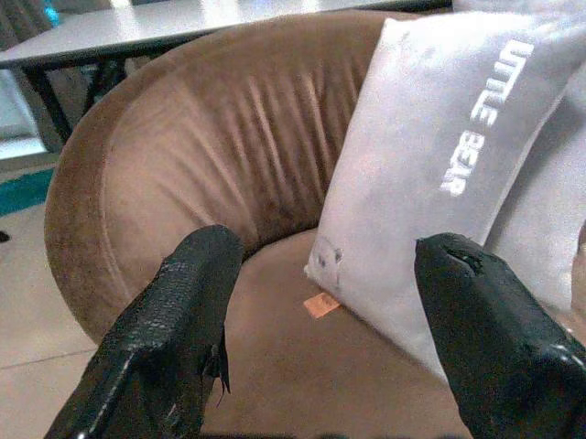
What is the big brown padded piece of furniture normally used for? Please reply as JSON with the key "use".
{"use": "sitting on"}
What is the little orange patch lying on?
On the brown seat.
i need the depth for the small orange tag at [320, 305]
577 mm.
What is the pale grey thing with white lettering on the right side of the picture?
It is a cushion.
